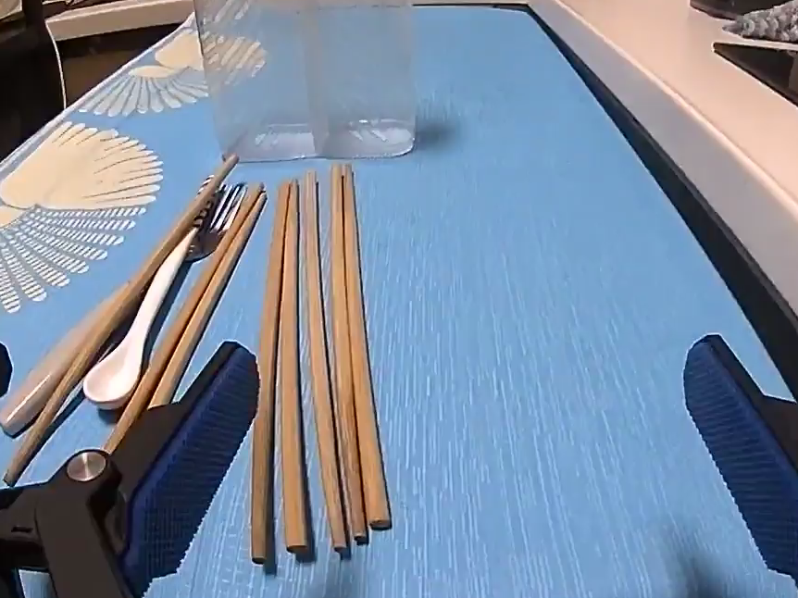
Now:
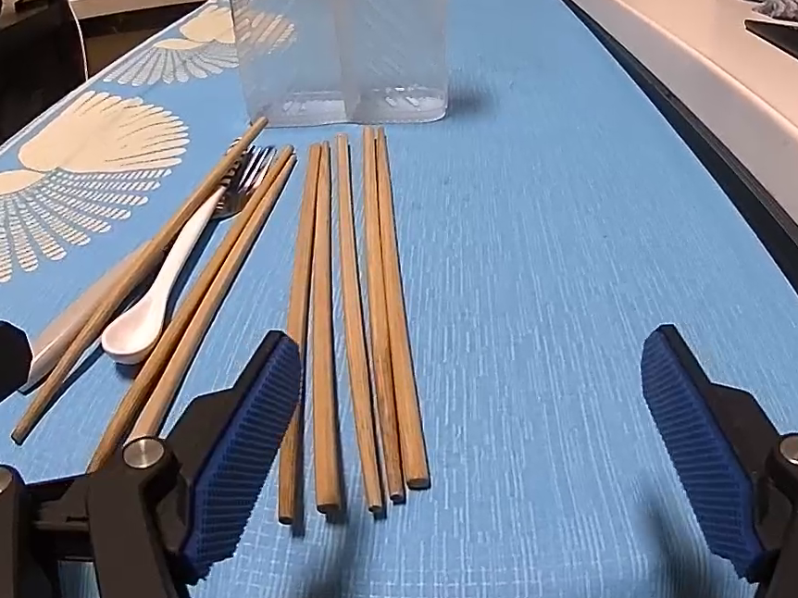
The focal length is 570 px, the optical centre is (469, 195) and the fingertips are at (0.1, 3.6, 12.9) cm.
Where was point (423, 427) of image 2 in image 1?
[385, 470]
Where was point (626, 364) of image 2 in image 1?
[580, 409]
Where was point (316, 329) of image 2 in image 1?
[283, 372]
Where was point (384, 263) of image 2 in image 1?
[349, 306]
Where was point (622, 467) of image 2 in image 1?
[573, 509]
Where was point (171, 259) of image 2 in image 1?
[147, 303]
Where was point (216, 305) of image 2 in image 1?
[189, 351]
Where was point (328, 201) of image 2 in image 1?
[295, 242]
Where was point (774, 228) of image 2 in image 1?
[736, 261]
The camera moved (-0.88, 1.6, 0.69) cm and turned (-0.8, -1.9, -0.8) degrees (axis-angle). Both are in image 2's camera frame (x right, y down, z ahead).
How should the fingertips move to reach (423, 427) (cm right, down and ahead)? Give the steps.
Same point in image 1: (385, 470)
Lens distortion: too large to triangulate
Estimated depth ≈ 16.5 cm
Right of the camera ≈ -1.4 cm
Down from the camera ≈ 7.2 cm
Offset = (right, down, depth) - fingertips = (-1.4, 7.2, 16.5) - (0.1, 3.6, 12.9) = (-1.5, 3.6, 3.6) cm
Between the fingers? no
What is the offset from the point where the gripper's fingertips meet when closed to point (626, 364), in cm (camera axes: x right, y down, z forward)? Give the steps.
Same point in image 1: (580, 409)
Lens distortion: too large to triangulate
Estimated depth ≈ 18.8 cm
Right of the camera ≈ 5.5 cm
Down from the camera ≈ 5.9 cm
Offset = (right, down, depth) - fingertips = (5.5, 5.9, 18.8) - (0.1, 3.6, 12.9) = (5.4, 2.3, 5.9) cm
Between the fingers? no
